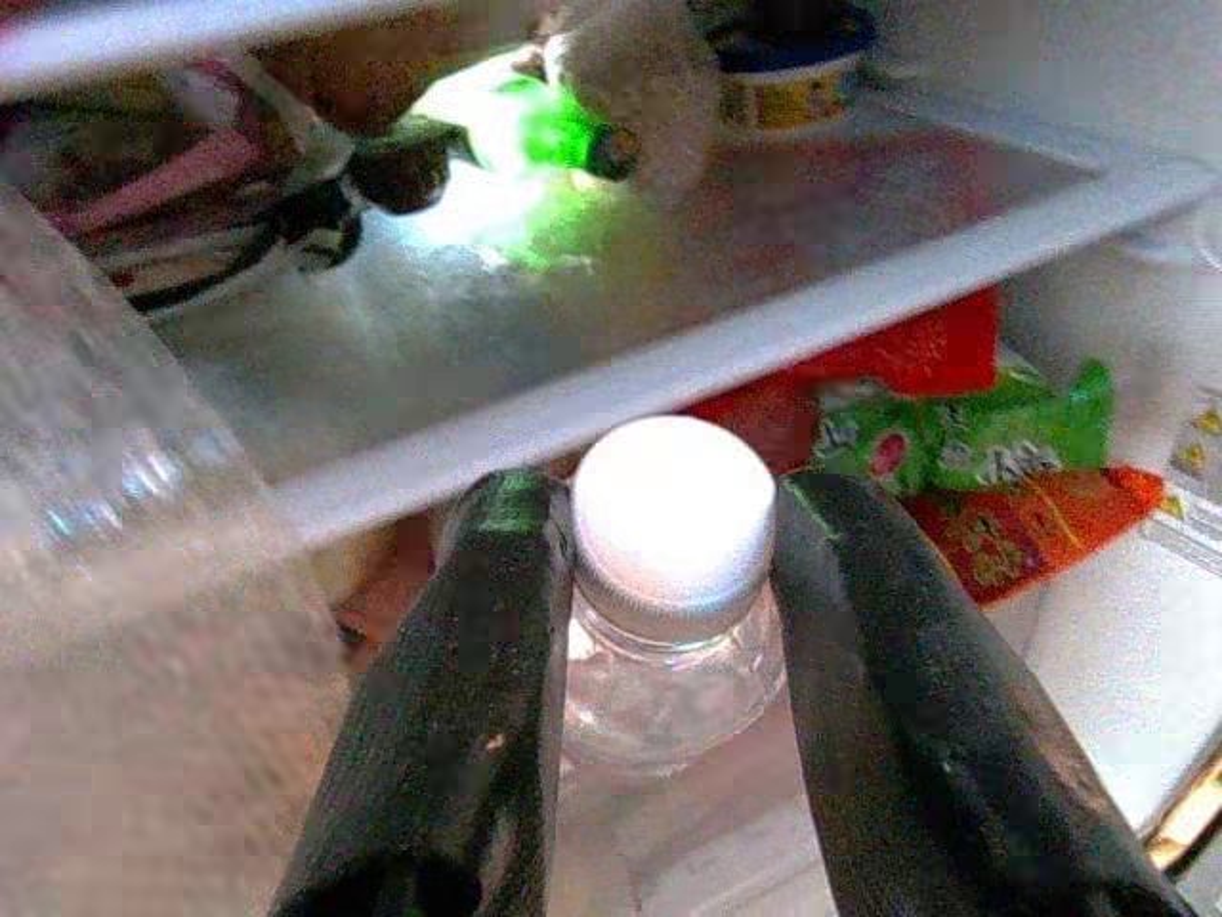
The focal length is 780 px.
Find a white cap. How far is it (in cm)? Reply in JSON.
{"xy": [673, 495], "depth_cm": 9.3}
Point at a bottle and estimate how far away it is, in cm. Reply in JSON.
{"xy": [663, 711], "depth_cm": 11.5}
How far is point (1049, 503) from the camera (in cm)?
44.2
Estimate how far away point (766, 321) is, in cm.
31.4
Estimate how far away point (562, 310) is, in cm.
36.1
